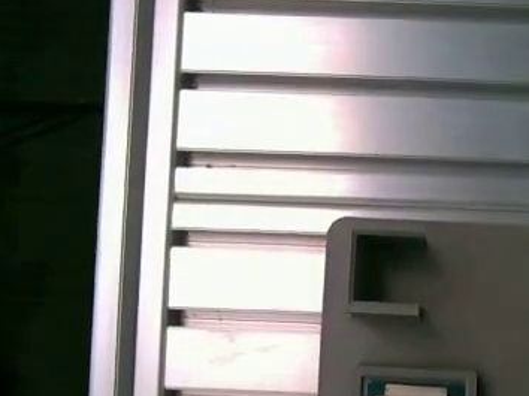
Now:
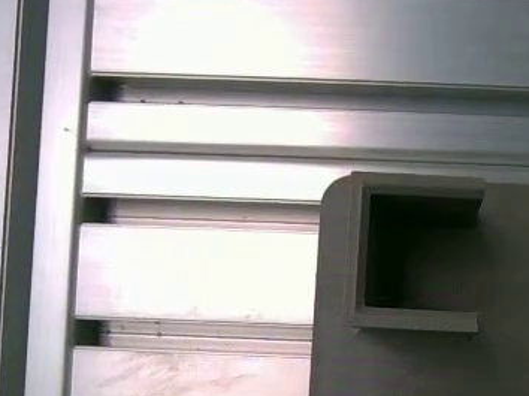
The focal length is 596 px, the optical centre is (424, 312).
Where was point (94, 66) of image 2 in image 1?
[179, 144]
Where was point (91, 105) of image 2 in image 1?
[177, 169]
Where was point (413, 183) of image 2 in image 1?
[380, 227]
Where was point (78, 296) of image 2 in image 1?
[170, 295]
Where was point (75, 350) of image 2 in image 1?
[168, 329]
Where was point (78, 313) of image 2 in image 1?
[170, 305]
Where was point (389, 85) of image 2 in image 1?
[370, 157]
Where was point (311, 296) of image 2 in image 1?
[320, 295]
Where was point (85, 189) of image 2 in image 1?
[174, 224]
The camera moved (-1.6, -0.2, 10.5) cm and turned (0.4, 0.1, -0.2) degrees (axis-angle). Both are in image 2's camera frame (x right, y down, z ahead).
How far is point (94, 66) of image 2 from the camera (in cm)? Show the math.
Same point in image 1: (179, 144)
Lens distortion: small
Corrected for the turn = (179, 144) rotated by (-0.4, -0.1, 0.2) degrees = (179, 148)
Parallax in x = 179 - 94 = 85 px
Pixels from centre = 179 - 424 = -245 px
Depth = (focal length · move right - pixels from centre · move ahead) / parallax = (596 · (-1.6) - (-245) · 10.5) / 85 = (-953.6 - (-2572.5)) / 85 = 1618.9 / 85 = 19.0 cm
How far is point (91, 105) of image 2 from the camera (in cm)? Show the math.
Same point in image 1: (177, 169)
Lens distortion: small
Corrected for the turn = (177, 169) rotated by (-0.4, -0.1, 0.2) degrees = (177, 172)
Parallax in x = 177 - 91 = 86 px
Pixels from centre = 177 - 424 = -247 px
Depth = (focal length · move right - pixels from centre · move ahead) / parallax = (596 · (-1.6) - (-247) · 10.5) / 86 = (-953.6 - (-2593.5)) / 86 = 1639.9 / 86 = 19.1 cm
